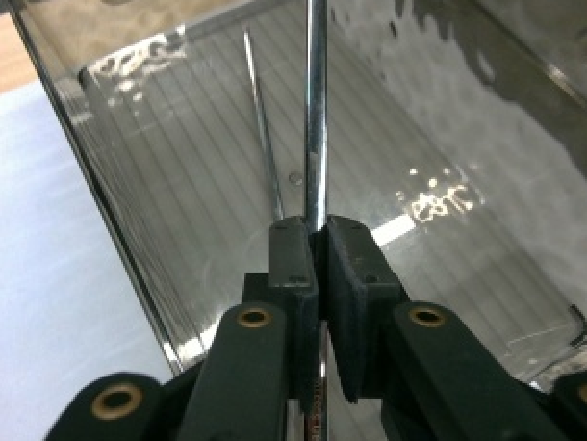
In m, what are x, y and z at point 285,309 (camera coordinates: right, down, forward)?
(-0.001, 0.016, 0.076)

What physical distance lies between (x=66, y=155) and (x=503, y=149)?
0.214m

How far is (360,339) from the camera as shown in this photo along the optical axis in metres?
0.074

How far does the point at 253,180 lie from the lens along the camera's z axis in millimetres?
210

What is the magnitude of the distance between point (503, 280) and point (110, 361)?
0.177m

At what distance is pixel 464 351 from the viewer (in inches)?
2.45

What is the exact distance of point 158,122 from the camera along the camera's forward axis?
0.224 metres

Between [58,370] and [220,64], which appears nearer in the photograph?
[58,370]

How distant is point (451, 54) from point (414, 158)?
2.10 inches

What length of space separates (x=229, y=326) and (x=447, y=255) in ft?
0.496

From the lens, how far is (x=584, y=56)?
18.5 centimetres

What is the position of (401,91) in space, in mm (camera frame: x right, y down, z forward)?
(57, -68, 223)

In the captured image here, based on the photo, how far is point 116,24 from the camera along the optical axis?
232 millimetres

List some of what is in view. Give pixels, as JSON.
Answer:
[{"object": "metal chopstick", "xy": [312, 106]}]

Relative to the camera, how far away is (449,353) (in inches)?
2.44

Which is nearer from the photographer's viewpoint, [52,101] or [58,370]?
[52,101]

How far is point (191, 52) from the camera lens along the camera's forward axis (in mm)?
245

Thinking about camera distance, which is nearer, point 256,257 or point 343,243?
point 343,243
